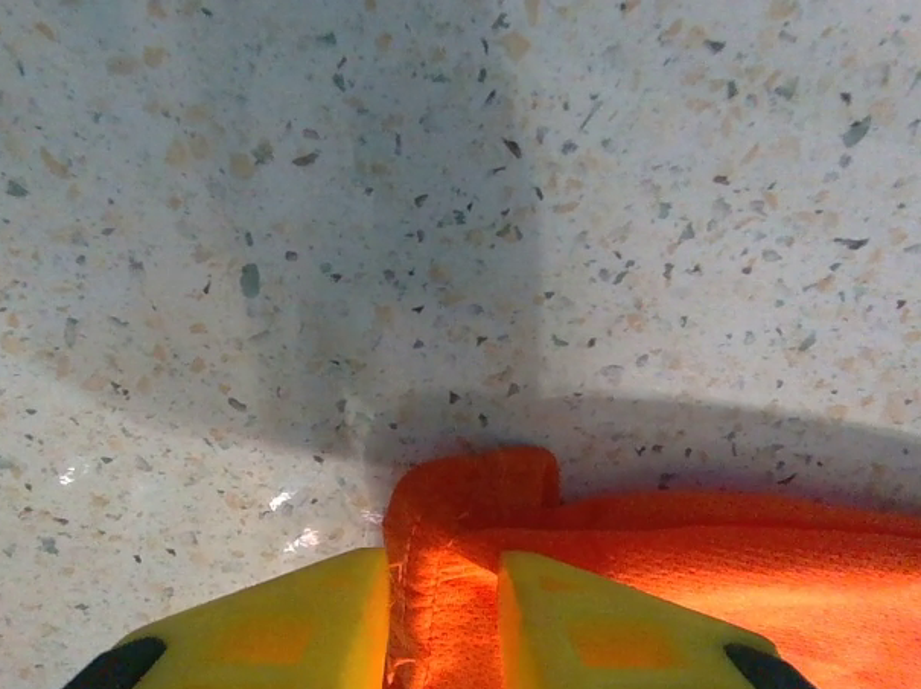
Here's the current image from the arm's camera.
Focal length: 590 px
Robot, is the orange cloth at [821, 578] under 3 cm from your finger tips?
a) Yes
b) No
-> b
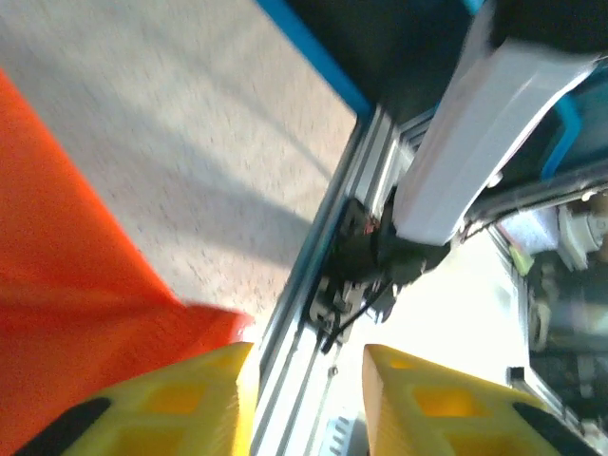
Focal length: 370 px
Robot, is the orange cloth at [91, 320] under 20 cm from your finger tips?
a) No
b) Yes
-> a
